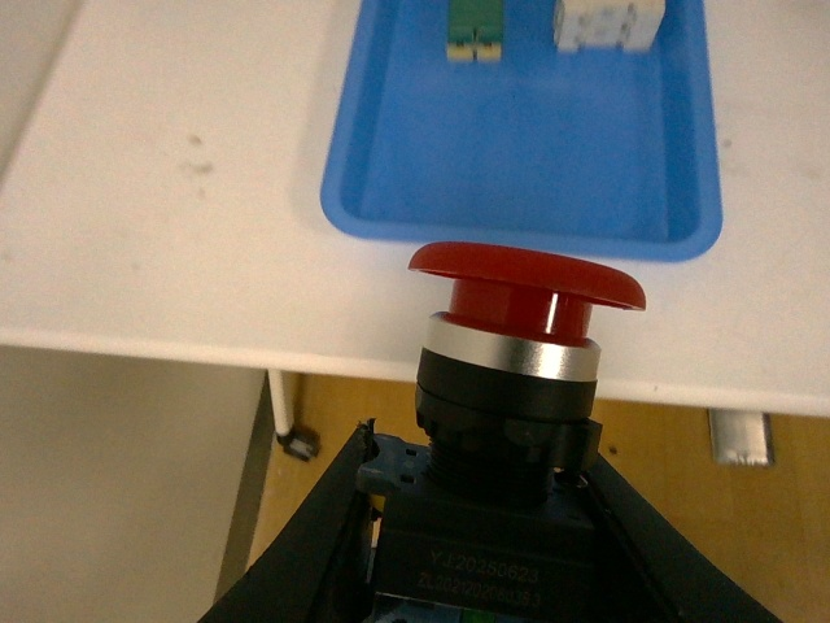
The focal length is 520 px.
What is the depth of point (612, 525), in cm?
7.3
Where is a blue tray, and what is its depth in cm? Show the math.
Pixel: (519, 170)
Edges: (333, 131), (713, 131)
Size in the image = 713 − 333 = 380 px
Actual size ≈ 26.9 cm
Depth = focal length × actual size ÷ size in the image = 520 × 26.9 ÷ 380 = 36.8 cm
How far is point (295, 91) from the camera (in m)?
0.445
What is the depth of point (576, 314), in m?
0.080
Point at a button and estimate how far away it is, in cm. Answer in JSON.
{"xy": [519, 377], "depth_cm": 7.5}
